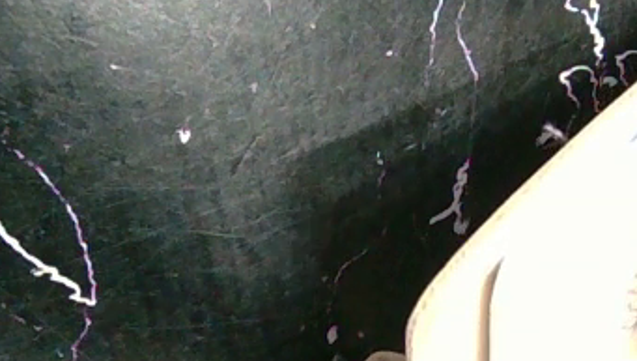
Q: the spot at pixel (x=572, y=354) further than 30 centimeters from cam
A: No
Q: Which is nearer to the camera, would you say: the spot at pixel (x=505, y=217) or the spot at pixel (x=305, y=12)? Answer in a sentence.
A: Depth-wise, of the spot at pixel (x=505, y=217) and the spot at pixel (x=305, y=12), the nearer is the spot at pixel (x=305, y=12).
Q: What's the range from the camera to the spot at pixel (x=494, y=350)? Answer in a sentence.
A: Along the camera's viewing axis, the spot at pixel (x=494, y=350) is 14.1 centimeters out.
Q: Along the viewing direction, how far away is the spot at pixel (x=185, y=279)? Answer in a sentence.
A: The distance between the lens and the spot at pixel (x=185, y=279) is 11.6 centimeters.
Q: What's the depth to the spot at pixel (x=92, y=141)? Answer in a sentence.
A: The depth of the spot at pixel (x=92, y=141) is 9.7 centimeters.
